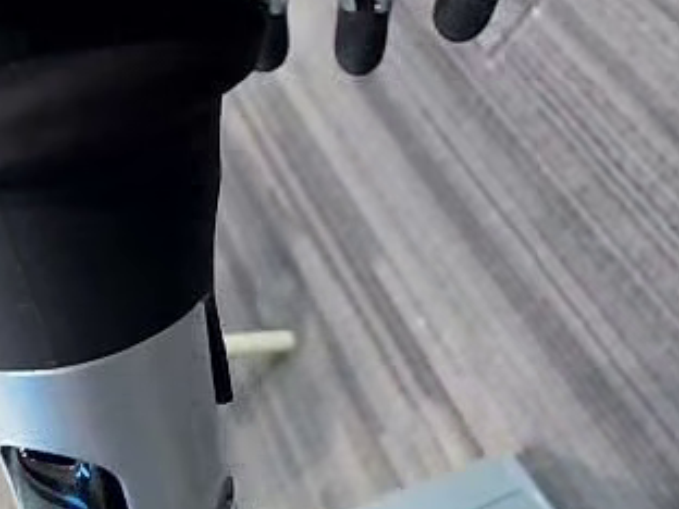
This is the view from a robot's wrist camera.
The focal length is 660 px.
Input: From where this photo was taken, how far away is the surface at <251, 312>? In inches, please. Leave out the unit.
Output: 28.8
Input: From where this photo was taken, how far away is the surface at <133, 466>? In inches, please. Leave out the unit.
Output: 2.9
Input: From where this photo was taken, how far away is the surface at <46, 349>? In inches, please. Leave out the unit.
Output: 2.5
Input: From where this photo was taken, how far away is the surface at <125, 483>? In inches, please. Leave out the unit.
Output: 2.9
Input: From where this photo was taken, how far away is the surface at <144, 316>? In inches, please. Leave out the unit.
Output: 2.6
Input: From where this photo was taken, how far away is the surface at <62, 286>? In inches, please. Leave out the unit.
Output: 2.4
